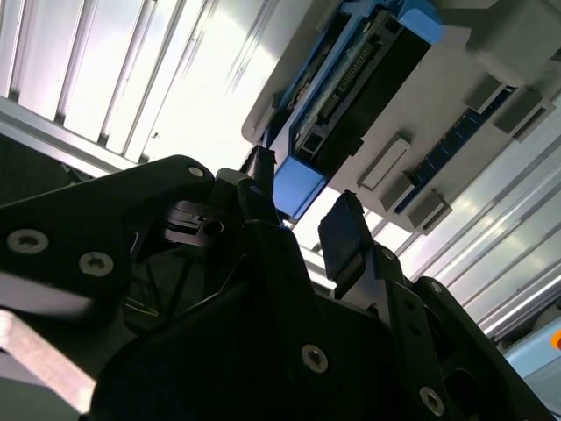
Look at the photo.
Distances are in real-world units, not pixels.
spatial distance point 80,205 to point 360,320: 2.8 in
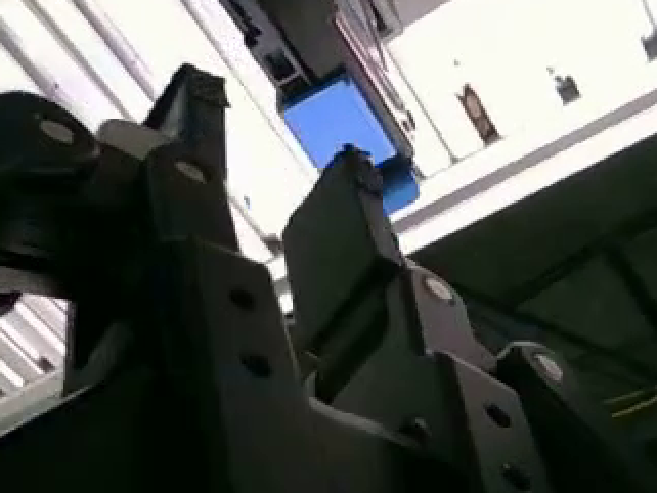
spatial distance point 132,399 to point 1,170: 1.3 in
